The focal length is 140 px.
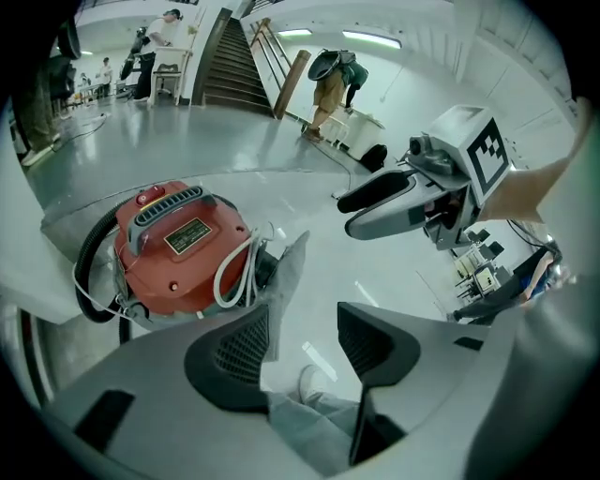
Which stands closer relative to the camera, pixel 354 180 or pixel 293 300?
pixel 293 300

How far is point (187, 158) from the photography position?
463 mm

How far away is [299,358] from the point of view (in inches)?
18.32

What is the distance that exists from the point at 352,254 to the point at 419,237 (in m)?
2.12

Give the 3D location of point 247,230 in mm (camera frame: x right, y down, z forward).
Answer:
(-86, -11, 219)

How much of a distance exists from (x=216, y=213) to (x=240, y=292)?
131mm

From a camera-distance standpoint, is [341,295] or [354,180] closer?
[341,295]

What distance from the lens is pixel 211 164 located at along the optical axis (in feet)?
1.66

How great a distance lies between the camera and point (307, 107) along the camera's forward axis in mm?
2630

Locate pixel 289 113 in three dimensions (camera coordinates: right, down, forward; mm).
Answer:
(-315, -3171, 2965)

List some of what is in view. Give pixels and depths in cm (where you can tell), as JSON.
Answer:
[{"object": "cloth", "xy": [286, 281], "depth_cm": 22.7}, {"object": "staircase", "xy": [230, 66]}]

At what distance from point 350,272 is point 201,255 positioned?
86.8cm

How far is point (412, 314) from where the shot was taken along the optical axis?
2.855 feet

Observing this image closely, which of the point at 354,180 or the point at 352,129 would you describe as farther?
the point at 352,129

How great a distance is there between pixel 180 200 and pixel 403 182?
11.50 inches

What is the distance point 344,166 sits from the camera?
4.706 feet

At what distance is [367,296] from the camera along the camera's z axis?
80.5cm

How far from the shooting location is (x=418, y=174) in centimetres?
12.4
